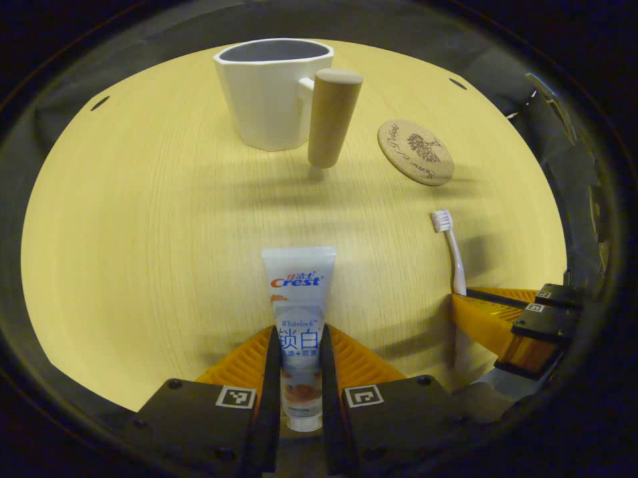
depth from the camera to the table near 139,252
Close to 5.2 inches.
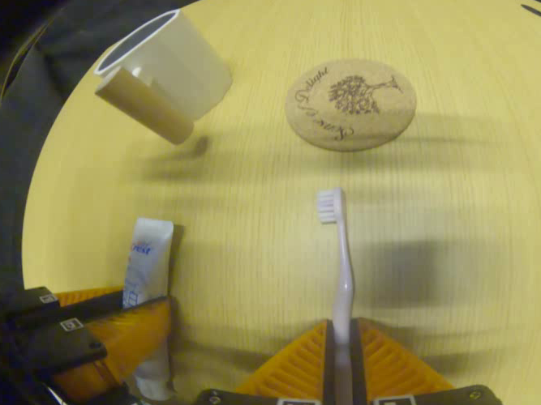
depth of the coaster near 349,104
Close to 6.5 inches.
